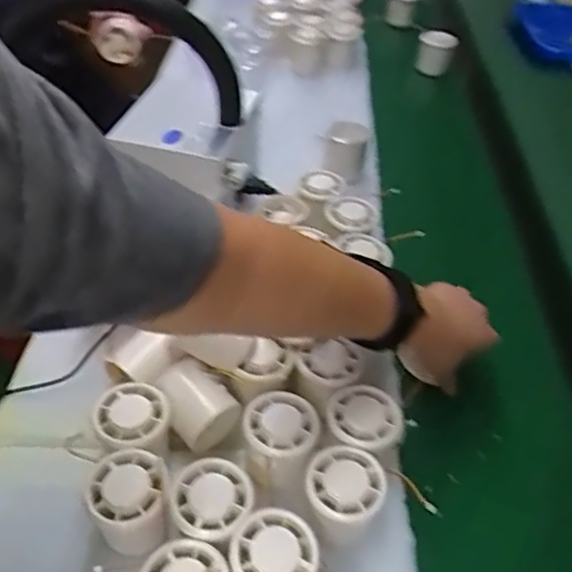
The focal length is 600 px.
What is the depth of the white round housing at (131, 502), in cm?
42.2
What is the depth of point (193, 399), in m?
0.46
